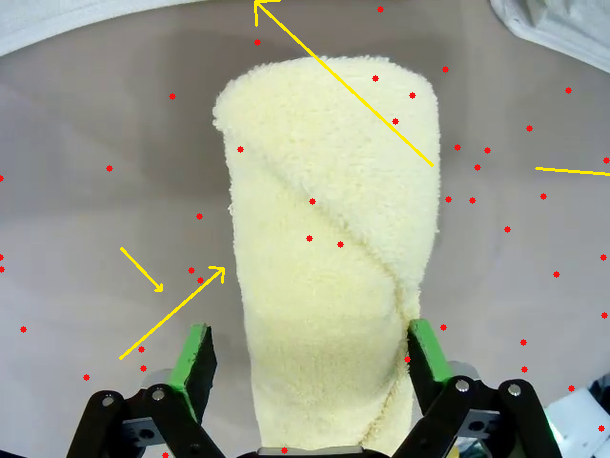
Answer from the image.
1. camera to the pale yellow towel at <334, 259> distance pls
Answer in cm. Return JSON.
{"result_cm": 10.6}
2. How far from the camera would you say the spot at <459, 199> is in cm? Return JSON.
{"result_cm": 17.2}
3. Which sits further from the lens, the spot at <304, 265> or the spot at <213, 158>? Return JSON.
{"result": "spot at <213, 158>"}
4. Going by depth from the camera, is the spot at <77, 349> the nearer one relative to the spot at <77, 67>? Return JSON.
{"result": false}
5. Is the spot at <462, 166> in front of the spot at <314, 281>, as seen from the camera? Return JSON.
{"result": false}
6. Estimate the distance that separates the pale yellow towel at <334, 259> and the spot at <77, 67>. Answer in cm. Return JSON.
{"result_cm": 14.7}
